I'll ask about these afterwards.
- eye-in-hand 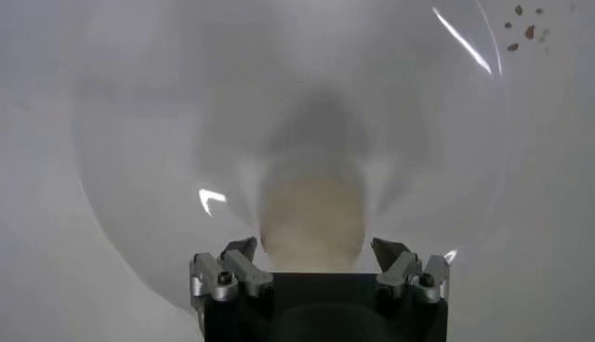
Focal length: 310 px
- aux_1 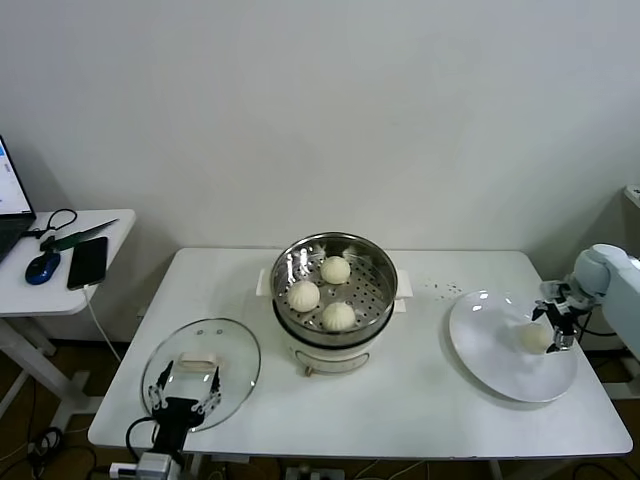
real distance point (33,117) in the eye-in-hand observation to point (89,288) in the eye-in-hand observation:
13.9 cm
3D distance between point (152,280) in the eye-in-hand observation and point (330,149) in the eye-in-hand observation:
18.0 cm
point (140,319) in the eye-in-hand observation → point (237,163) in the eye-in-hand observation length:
15.4 cm
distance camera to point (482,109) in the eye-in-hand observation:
25.3 cm
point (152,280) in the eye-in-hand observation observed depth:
25.0 cm
